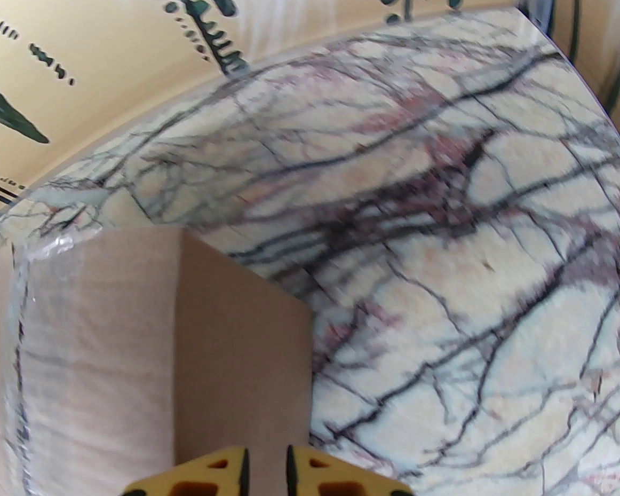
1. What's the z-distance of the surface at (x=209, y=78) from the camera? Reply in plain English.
The depth is 14.2 inches.
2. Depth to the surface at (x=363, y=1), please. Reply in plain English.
12.3 inches from the camera.
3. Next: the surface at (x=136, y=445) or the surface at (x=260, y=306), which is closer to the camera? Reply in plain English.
The surface at (x=136, y=445), it seems.
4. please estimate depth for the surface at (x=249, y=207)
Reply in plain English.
11.5 inches or so.
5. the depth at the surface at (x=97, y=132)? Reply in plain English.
15.2 inches or so.
